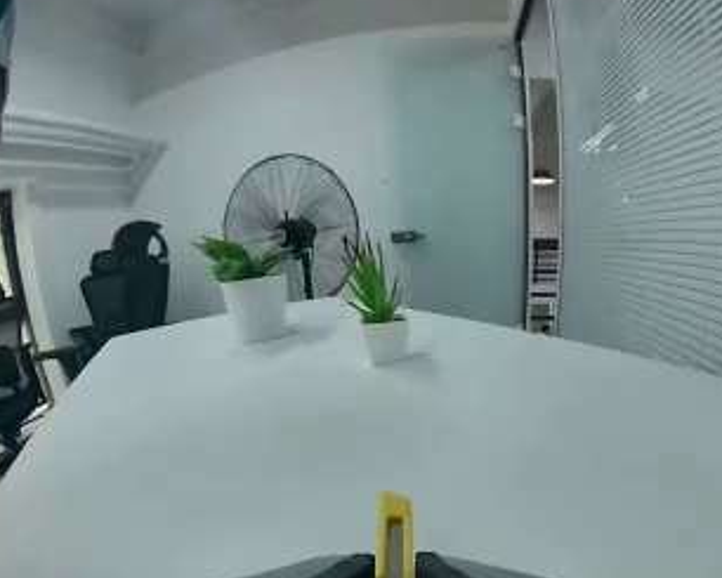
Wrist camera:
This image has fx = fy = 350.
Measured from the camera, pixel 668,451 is 152 millimeters away.
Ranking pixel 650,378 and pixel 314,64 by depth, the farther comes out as pixel 314,64.
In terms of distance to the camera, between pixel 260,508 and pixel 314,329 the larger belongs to pixel 314,329.
